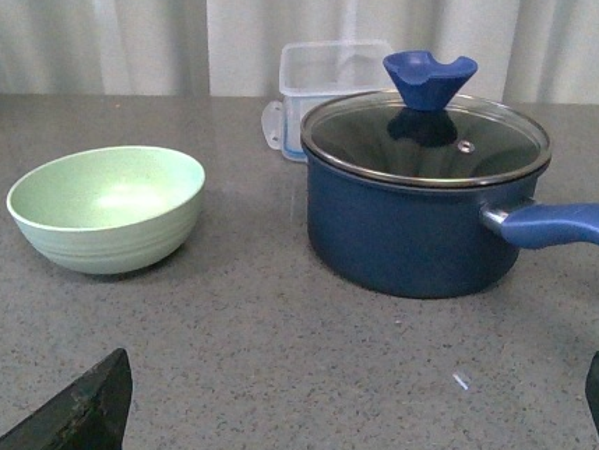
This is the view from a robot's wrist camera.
Operator: Depth of the spot at pixel (73,70) from the viewer?
Robot: about 0.78 metres
Operator: From this vantage point, how far off is the spot at pixel (529,397)?
Robot: about 0.29 metres
Operator: How far apart, point to point, are the spot at pixel (507,369) and the spot at pixel (73,70)?
Robot: about 0.70 metres
Operator: I want the one farther from the camera, the spot at pixel (507,369) or the spot at pixel (45,127).
Robot: the spot at pixel (45,127)
Operator: For this image, determine the depth of the spot at pixel (405,13).
Robot: about 0.70 metres
